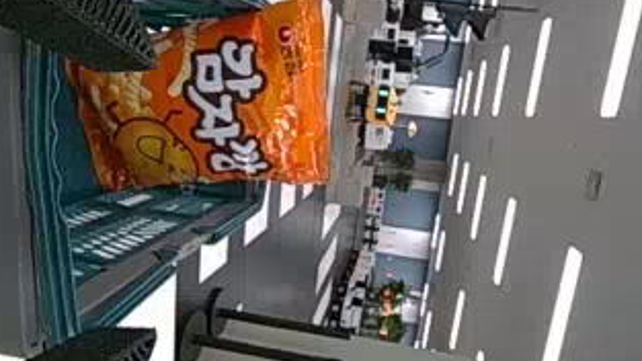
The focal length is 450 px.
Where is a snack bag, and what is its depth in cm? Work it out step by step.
Position in the image: (208, 119)
Edge pixels: (91, 146), (323, 85)
Apparent size = √((323 - 91)² + (146 - 85)²) = 240 px
Physical size ≈ 22.1 cm
Depth = focal length × physical size / apparent size = 450 × 22.1 / 240 = 41.4 cm
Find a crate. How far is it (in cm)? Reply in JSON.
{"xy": [66, 249], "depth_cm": 19.3}
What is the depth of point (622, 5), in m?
3.688
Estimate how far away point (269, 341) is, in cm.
304.0
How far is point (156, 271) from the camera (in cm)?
27.3
